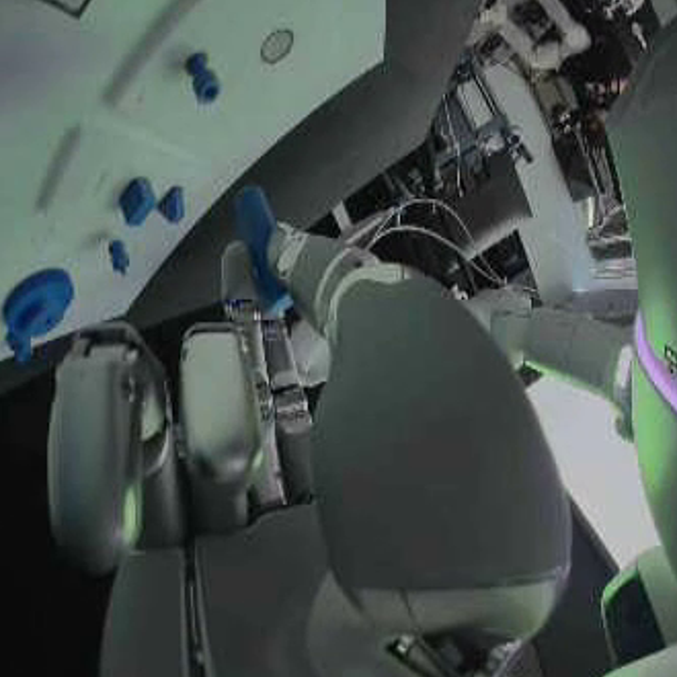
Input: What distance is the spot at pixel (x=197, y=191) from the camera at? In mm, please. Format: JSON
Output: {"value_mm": 217}
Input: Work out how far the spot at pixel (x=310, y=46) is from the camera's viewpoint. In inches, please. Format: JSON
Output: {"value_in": 5.8}
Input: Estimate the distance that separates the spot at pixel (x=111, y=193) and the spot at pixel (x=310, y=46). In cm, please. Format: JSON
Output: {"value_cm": 15.3}
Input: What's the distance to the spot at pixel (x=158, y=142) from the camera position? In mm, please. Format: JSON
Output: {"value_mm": 135}
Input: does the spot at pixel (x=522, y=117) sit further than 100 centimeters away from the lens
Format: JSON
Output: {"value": true}
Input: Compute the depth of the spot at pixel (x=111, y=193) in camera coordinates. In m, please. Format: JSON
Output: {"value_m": 0.135}
